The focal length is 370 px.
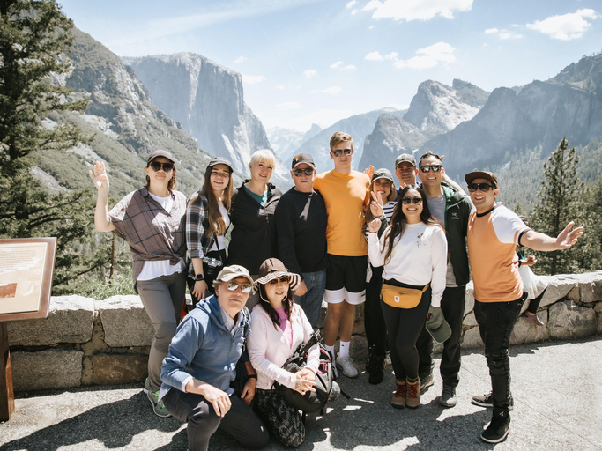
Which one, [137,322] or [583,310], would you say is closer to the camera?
[137,322]

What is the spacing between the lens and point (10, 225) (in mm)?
13544

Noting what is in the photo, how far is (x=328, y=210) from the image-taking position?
3794 mm

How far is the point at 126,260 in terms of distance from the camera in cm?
2010

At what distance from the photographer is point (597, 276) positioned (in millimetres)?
5181

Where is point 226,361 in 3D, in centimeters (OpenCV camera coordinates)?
(-56, 103, 281)

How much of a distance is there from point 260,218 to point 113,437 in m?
2.17

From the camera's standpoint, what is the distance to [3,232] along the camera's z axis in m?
13.4

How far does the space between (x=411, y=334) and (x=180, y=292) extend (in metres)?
2.16

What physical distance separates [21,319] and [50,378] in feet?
3.19

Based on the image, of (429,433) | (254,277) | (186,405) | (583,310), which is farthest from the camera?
(583,310)

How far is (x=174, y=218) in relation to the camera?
350 cm

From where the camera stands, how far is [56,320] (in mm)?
3611

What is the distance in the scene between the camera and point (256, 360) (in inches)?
115

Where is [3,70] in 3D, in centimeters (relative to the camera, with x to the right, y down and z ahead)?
(-1131, -590, 1444)

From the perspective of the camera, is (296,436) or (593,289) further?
(593,289)

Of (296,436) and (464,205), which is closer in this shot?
(296,436)

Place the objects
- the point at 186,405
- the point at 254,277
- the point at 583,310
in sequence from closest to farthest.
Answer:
the point at 186,405 → the point at 254,277 → the point at 583,310

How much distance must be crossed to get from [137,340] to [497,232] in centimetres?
350

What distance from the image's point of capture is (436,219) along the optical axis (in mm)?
3510

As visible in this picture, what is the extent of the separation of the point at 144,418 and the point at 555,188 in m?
26.2

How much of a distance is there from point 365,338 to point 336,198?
1716 mm

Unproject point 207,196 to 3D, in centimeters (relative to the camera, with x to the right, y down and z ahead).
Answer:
(-88, -27, 354)
